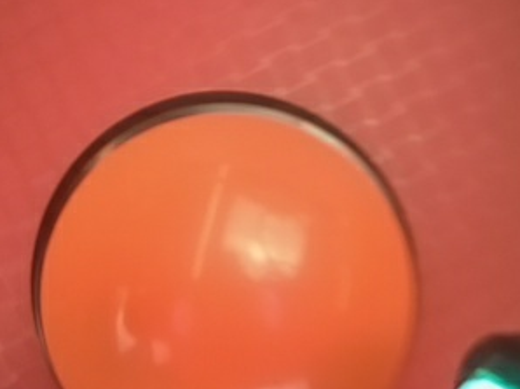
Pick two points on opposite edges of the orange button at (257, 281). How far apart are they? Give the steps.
Physical size: about 6.9 cm
Endpoints: (45, 342), (407, 239)
Size in the image = sqrt((407 - 45)^2 + (342 - 239)^2) = 376 px
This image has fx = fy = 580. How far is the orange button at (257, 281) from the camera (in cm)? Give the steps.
Distance from the camera = focal length * physical size / size in the image = 580 * 6.9 / 376 = 10.6 cm
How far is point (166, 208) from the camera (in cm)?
10.3
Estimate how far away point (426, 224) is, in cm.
14.3
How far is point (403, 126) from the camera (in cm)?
14.3
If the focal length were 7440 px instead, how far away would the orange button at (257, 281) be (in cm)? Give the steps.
Distance from the camera = focal length * physical size / size in the image = 7440 * 6.9 / 376 = 136.5 cm
